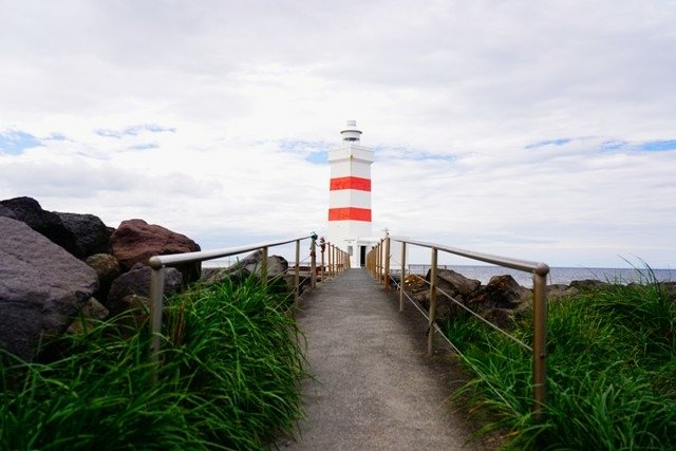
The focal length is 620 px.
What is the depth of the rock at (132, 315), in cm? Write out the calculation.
Edge pixels: (130, 294), (130, 335)
Physical size ≈ 27.0 cm
Size in pixels = 335 - 294 = 41 px
Depth = focal length × physical size / size in pixels = 620 × 27.0 / 41 = 408.3 cm
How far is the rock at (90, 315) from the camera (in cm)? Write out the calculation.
Edge pixels: (97, 299), (69, 333)
Physical size ≈ 29.9 cm
Size in pixels = √((97 - 69)² + (333 - 299)²) = 44 px
Depth = focal length × physical size / size in pixels = 620 × 29.9 / 44 = 421.3 cm
